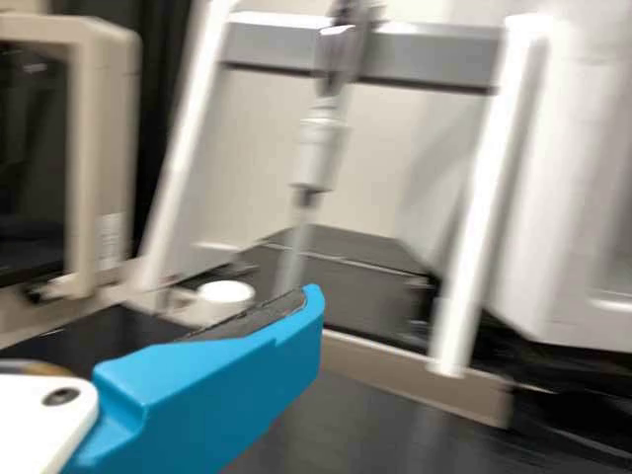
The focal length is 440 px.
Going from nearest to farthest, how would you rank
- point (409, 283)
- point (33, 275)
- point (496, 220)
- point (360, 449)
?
point (360, 449), point (496, 220), point (33, 275), point (409, 283)

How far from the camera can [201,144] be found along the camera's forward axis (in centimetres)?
42.5

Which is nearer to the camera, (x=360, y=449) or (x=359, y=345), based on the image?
(x=360, y=449)

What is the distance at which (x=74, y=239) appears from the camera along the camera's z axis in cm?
38.8

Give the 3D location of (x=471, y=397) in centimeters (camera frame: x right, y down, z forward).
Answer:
(12.3, 12.7, 35.2)

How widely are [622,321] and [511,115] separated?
0.486ft

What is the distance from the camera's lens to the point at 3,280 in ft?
1.26

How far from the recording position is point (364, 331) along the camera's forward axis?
395 millimetres

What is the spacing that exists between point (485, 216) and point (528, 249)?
35 millimetres

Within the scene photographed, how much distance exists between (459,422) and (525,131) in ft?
0.65

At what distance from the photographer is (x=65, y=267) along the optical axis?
438 mm

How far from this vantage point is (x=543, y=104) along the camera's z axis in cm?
29.1

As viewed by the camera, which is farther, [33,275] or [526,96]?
[33,275]

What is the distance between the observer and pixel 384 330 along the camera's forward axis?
1.317 feet

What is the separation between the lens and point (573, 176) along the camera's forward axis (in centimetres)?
26.0

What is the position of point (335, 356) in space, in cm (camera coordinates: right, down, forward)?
(1.7, 10.6, 39.2)

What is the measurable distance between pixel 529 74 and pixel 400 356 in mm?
232

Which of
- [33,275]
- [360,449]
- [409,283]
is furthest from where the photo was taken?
[409,283]

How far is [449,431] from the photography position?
0.27m

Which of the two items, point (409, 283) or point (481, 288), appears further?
point (409, 283)

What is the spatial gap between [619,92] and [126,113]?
1.198ft

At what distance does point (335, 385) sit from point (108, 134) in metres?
0.28

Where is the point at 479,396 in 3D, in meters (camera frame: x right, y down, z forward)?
(0.128, 0.125, 0.351)
